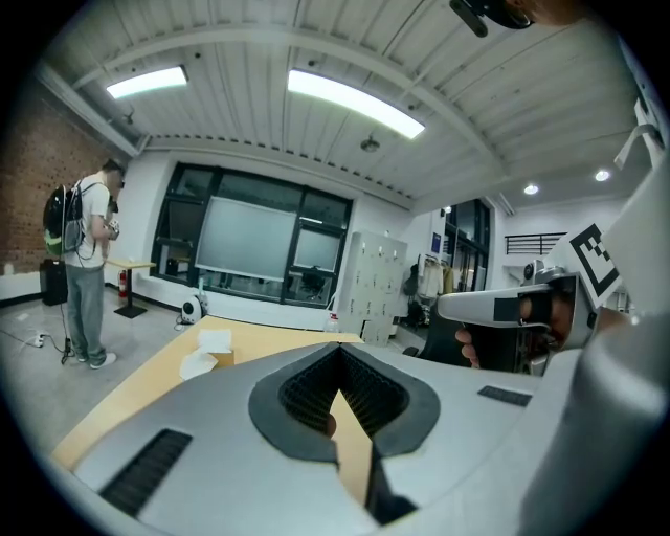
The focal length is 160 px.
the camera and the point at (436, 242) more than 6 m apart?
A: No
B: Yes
A
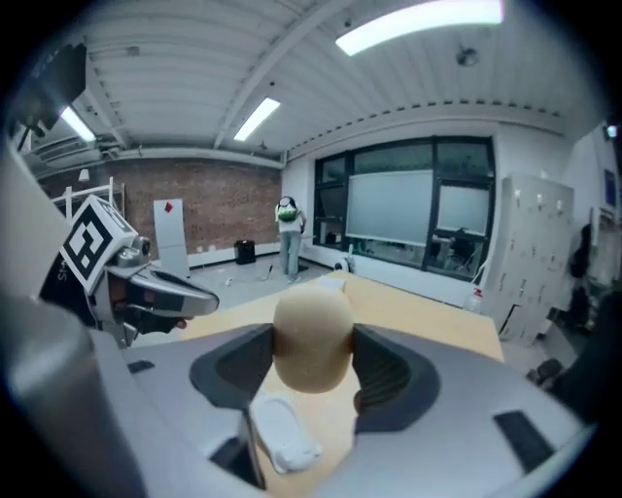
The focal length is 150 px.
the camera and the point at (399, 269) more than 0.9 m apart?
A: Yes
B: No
A
